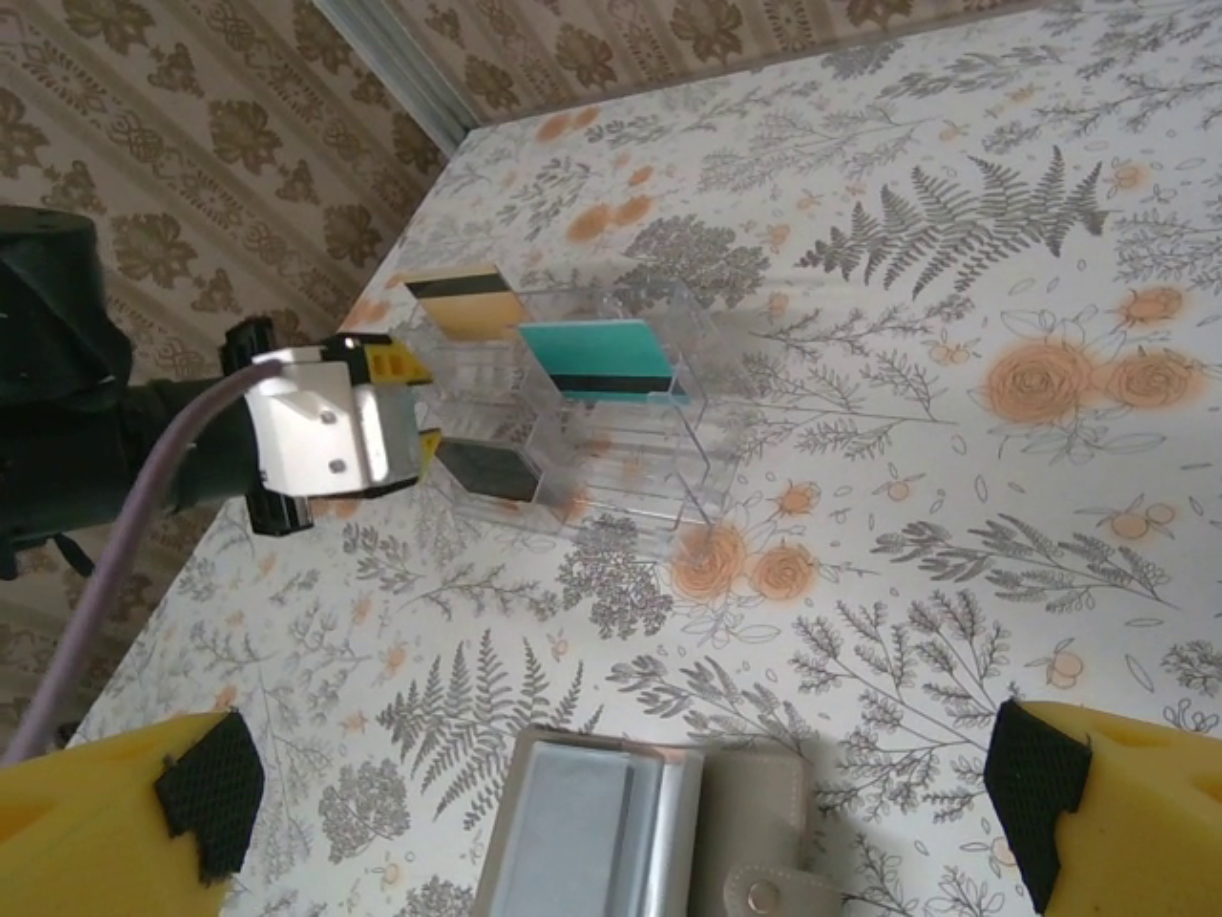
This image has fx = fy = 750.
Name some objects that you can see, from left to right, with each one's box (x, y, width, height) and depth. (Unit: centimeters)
clear acrylic card holder: [407, 281, 347, 275]; 42.5 cm
beige leather wallet: [474, 728, 368, 189]; 28.4 cm
teal plastic card: [517, 319, 157, 82]; 36.8 cm

